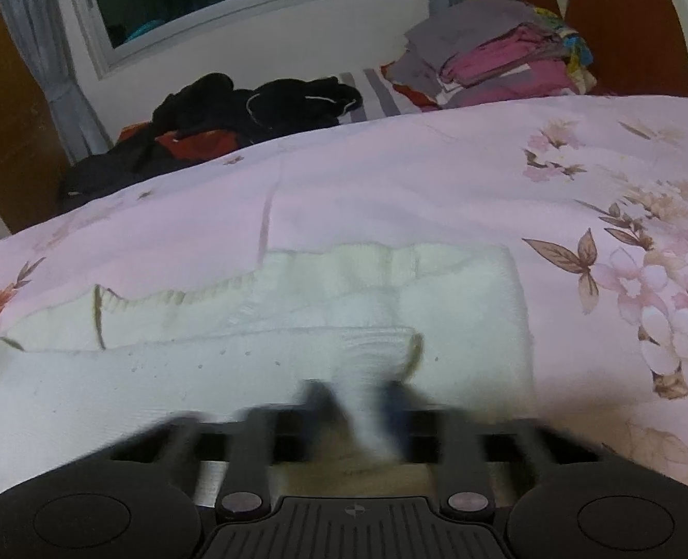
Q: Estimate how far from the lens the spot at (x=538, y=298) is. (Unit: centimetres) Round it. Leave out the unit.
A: 19
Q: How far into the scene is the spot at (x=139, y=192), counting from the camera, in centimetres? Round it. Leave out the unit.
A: 39
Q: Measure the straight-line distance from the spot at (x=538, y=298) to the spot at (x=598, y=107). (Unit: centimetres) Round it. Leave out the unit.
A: 31
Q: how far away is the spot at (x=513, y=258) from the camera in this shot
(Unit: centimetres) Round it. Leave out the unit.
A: 21
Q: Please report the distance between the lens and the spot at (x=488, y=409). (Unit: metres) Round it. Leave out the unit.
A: 0.14
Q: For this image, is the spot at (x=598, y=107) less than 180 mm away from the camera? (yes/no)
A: No
